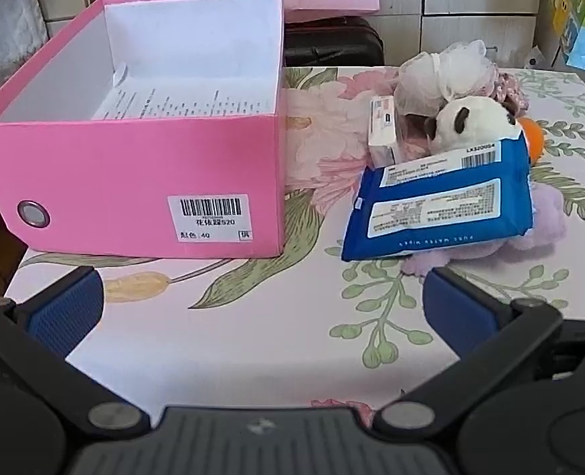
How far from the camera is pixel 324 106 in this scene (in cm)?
50.2

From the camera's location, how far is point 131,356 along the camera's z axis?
0.28 meters

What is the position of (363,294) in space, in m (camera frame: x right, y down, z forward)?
(0.045, 0.037, 0.319)

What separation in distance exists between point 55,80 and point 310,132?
9.54 inches

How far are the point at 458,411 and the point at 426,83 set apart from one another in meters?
0.36

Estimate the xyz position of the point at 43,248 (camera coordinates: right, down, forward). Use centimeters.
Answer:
(-18.6, 1.3, 34.3)

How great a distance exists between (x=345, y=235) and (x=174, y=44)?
12.38 inches

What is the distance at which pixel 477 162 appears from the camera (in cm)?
31.4

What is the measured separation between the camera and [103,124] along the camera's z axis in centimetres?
26.6

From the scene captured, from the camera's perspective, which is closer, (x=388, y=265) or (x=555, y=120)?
(x=388, y=265)

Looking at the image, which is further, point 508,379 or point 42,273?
point 42,273

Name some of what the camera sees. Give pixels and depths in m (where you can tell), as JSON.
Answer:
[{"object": "white mesh puff", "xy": [442, 73]}, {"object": "floral-cloth table", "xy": [253, 310], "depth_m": 0.311}, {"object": "dark suitcase", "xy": [333, 46], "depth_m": 0.976}, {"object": "panda plush", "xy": [469, 123], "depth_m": 0.353}, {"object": "open pink box", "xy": [146, 176], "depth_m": 0.293}]

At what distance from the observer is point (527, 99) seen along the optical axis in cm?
50.9

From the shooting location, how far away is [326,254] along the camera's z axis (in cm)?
34.6

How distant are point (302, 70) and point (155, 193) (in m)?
0.33

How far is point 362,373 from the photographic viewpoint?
0.27 meters

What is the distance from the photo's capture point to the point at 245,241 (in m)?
0.33

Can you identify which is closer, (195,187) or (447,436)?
(447,436)
